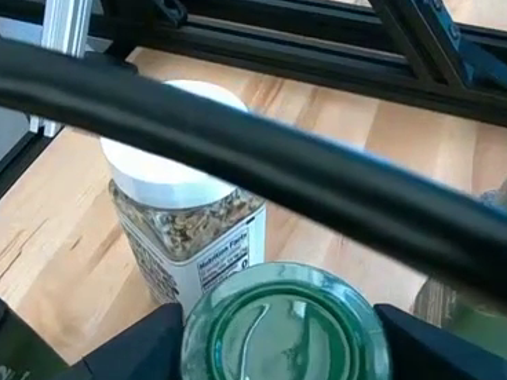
Operator: Are you pointing at the white-lidded jar at (x=192, y=218) closely enough that the miss is under 1.4 cm?
Robot: no
Operator: Is the green-capped jar at (x=287, y=373) less than 4.6 cm away from the gripper tips or not?
Robot: yes
Operator: In gripper-forward terms, how far away is the white-lidded jar at (x=192, y=218) from the tips?
Robot: Projected onto the approach axis, the distance from the fingertips to the white-lidded jar at (x=192, y=218) comes to 3.0 cm.
